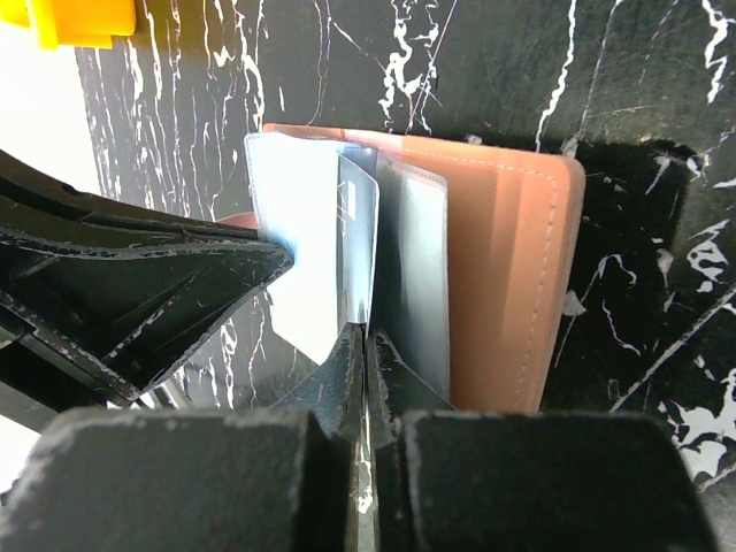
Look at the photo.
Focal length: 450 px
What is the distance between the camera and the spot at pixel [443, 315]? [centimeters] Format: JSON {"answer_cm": 11.1}
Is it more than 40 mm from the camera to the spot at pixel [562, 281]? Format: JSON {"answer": true}
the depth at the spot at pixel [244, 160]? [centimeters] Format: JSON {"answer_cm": 22.8}
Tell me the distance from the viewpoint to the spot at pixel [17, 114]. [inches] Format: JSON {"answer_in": 19.9}
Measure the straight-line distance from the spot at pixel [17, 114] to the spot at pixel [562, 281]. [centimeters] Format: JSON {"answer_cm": 63.0}
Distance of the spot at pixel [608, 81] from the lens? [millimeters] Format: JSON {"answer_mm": 91}
